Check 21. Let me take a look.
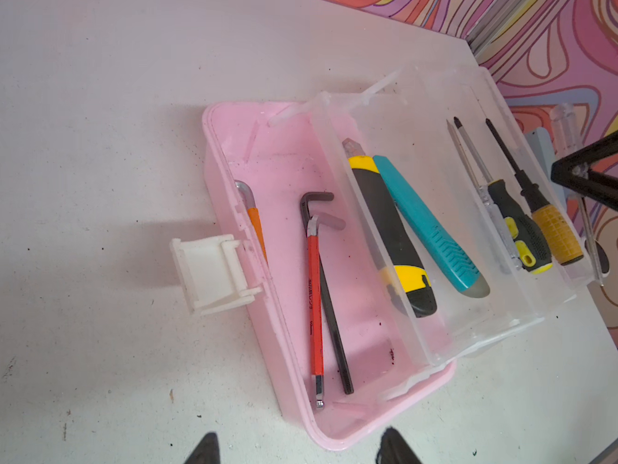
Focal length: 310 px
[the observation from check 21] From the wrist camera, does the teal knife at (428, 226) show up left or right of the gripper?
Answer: Right, no doubt.
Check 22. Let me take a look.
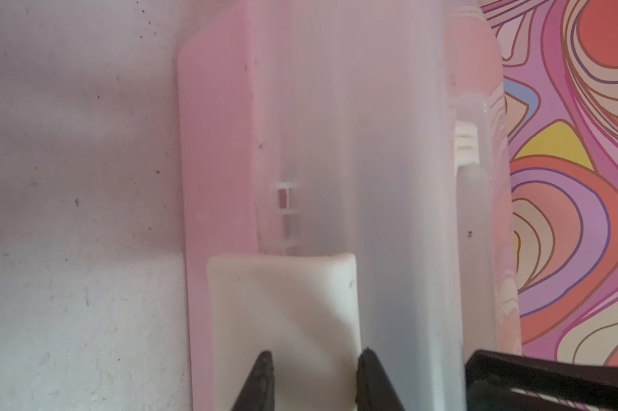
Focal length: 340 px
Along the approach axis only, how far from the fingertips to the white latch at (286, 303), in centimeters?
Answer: 0.8cm forward.
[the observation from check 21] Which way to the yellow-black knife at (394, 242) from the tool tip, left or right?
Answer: Right, no doubt.
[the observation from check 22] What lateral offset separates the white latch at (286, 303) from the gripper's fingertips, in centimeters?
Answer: Close to 0.6cm left.
